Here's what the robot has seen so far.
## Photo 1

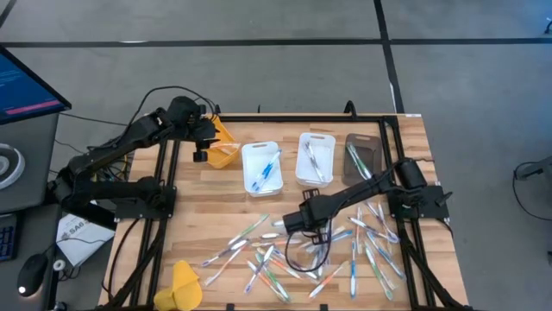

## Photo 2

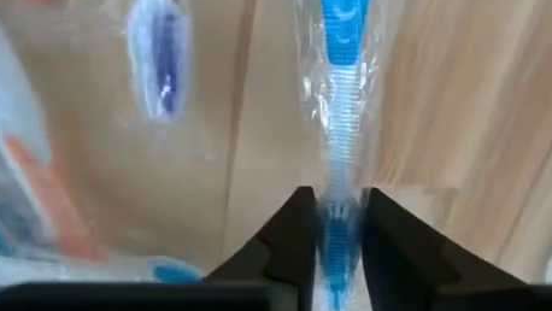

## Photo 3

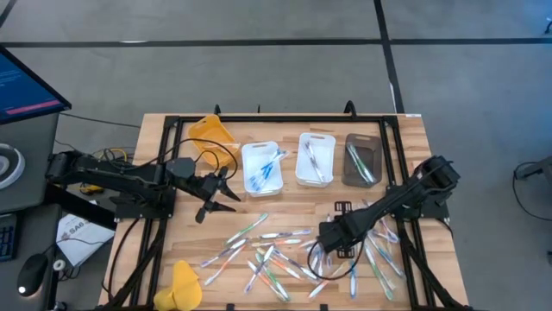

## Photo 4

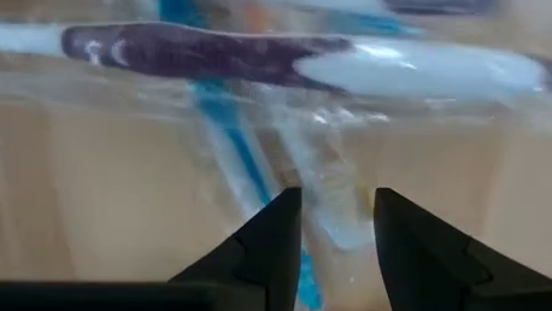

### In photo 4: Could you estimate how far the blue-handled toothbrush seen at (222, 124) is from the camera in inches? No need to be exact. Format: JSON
{"answer_in": 4}

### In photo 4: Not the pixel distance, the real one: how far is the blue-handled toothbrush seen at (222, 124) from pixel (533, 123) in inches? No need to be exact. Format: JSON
{"answer_in": 4}

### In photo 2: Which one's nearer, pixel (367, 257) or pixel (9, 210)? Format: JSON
{"answer": "pixel (367, 257)"}

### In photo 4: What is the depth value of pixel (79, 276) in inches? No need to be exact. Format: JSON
{"answer_in": 5}

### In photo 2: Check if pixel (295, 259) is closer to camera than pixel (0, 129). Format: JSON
{"answer": true}

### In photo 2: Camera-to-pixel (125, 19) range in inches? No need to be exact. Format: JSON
{"answer_in": 4}

